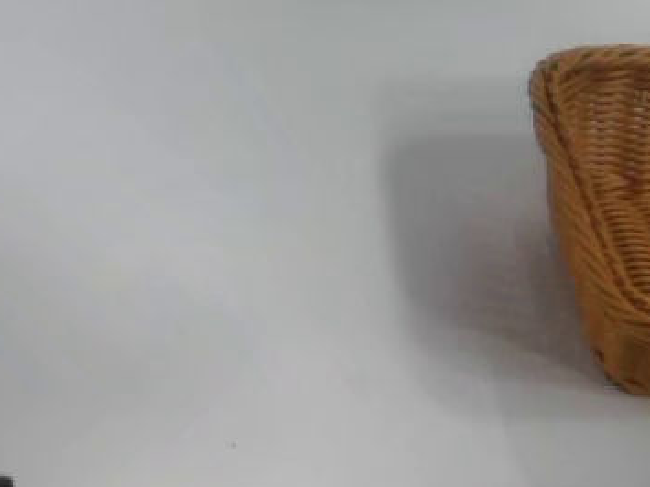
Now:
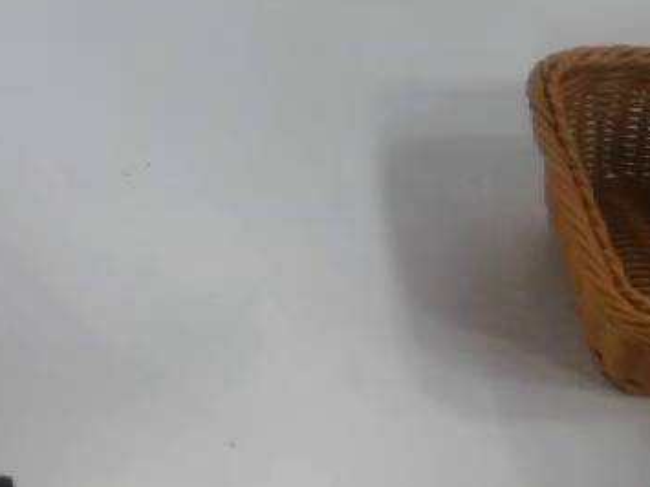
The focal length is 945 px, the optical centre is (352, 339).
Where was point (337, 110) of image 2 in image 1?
[338, 110]
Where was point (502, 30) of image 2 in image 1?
[503, 29]
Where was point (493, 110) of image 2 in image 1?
[494, 110]
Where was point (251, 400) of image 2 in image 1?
[251, 399]
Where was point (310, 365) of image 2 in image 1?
[310, 364]
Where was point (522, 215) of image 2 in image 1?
[523, 214]
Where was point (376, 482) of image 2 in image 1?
[376, 482]
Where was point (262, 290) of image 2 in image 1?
[263, 289]
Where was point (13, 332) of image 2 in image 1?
[13, 331]
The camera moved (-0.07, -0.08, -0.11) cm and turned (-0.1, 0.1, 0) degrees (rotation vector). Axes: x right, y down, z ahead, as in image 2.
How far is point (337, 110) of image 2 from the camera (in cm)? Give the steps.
Match in image 1: (338, 110)
Lens distortion: small
Corrected for the turn = (338, 110) rotated by (0.1, -0.1, 0) degrees = (336, 108)
Parallax in y = 108 − 110 = -2 px, too small to triangulate
Depth by eye ≈ 58.5 cm
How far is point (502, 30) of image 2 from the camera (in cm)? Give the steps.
Match in image 1: (503, 29)
Lens distortion: small
Corrected for the turn = (503, 29) rotated by (0.1, -0.1, 0) degrees = (501, 27)
Parallax in y = 27 − 30 = -3 px, too small to triangulate
Depth by eye ≈ 65.5 cm
